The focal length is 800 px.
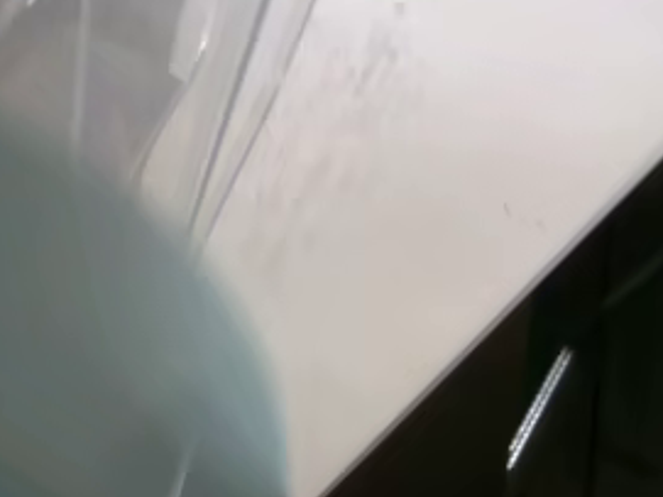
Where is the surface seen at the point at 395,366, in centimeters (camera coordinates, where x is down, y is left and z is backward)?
(12.5, -6.6, -83.9)

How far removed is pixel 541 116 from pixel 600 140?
1.85 inches

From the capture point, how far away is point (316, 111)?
62.1 cm

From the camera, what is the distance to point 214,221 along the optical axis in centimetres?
73.7

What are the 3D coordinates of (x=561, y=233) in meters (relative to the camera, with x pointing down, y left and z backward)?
(-0.011, -0.186, -0.661)

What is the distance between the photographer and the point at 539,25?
0.54m

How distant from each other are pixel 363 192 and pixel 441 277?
0.383 ft

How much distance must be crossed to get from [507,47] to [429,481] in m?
0.97

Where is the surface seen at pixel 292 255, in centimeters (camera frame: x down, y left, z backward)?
(0.8, 3.8, -74.9)

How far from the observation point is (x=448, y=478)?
134.8 centimetres

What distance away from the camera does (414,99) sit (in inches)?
23.43

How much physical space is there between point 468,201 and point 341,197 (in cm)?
10.6

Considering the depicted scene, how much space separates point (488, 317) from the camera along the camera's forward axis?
2.471 feet

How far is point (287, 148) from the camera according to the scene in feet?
2.15

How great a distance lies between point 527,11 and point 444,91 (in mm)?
81

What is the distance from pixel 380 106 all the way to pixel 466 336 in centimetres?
27.5

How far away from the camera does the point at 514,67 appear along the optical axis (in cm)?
56.1

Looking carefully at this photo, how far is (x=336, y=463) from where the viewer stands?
102.9 cm
